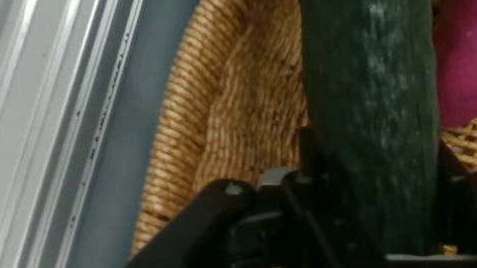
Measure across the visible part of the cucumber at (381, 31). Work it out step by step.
Actual span ≈ 3.0 cm
Edge pixels: (302, 34), (431, 30)
Span in the image = √((431 - 302)² + (34 - 30)²) = 129 px
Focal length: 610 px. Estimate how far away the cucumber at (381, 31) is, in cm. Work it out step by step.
Depth = focal length · actual span / span in the image = 610 · 3.0 / 129 = 14.2 cm
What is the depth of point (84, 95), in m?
0.37
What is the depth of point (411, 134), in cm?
13.7
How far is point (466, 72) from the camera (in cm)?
21.7
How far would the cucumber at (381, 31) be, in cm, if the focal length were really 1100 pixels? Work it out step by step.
Depth = focal length · actual span / span in the image = 1100 · 3.0 / 129 = 25.6 cm
